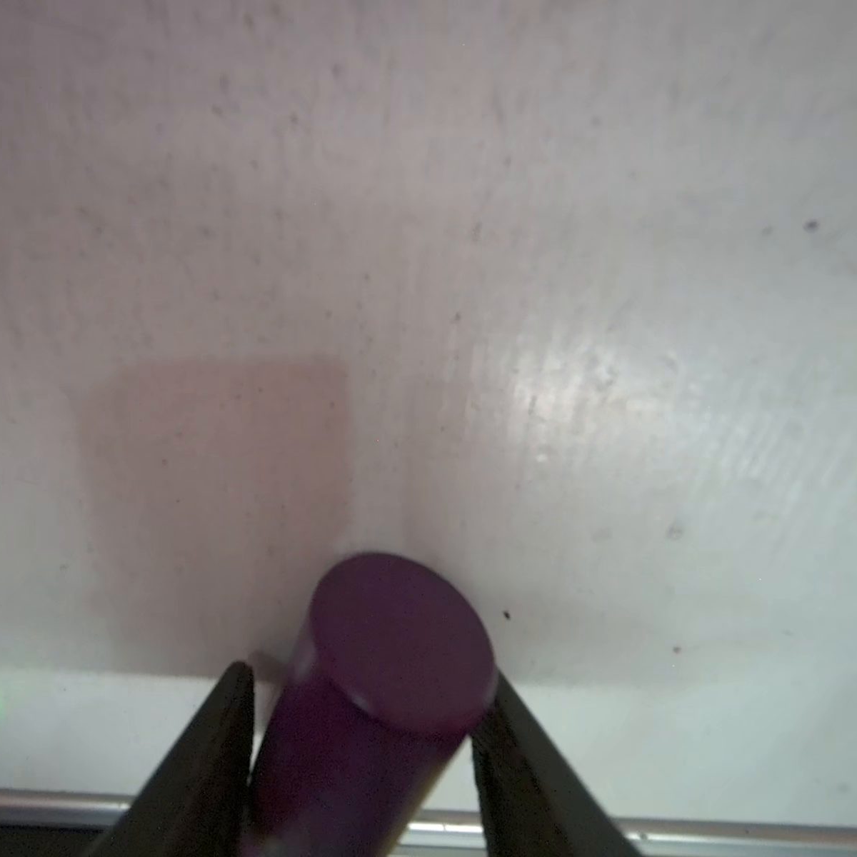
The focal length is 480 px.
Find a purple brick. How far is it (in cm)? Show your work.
Location: (398, 638)
Edges: (284, 690), (455, 749)
Size in the image = √((455 − 284)² + (749 − 690)²) = 181 px
Real size ≈ 2.8 cm
Depth = focal length × real size / size in the image = 480 × 2.8 / 181 = 7.4 cm
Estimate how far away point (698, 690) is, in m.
0.10
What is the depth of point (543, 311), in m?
0.07
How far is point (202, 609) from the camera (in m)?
0.09
